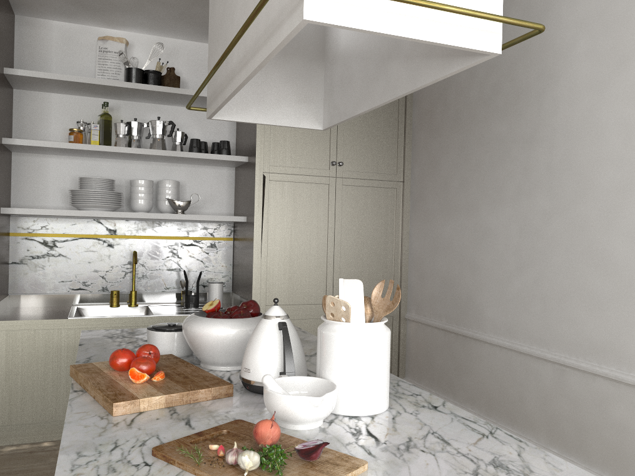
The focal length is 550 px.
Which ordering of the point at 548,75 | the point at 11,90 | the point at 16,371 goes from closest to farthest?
1. the point at 548,75
2. the point at 16,371
3. the point at 11,90

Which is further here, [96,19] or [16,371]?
[96,19]

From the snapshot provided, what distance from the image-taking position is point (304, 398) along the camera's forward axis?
111 centimetres

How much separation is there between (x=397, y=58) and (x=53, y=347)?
2402 millimetres

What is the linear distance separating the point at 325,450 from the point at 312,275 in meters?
2.43

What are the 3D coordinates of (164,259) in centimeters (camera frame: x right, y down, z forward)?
(-99, 14, 359)

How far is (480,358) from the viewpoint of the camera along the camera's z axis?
9.67ft

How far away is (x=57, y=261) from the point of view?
3.36 m

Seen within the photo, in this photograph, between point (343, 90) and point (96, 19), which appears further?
point (96, 19)

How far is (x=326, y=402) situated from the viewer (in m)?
1.14

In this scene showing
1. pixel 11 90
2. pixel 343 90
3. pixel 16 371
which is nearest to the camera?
pixel 343 90

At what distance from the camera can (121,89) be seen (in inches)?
126

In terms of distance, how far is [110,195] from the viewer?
3.16 metres

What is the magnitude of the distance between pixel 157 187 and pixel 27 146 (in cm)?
76

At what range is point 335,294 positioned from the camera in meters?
3.49

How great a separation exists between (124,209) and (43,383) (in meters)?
1.14

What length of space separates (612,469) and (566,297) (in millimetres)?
695

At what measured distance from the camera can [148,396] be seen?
4.09 feet

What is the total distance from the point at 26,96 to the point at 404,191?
2.39 m

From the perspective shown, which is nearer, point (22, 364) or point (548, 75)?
point (548, 75)

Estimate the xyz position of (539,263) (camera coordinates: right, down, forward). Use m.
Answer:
(1.03, 0.12, 2.56)

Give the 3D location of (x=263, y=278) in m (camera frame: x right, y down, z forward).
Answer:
(-0.32, 0.24, 3.32)

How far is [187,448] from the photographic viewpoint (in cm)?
100
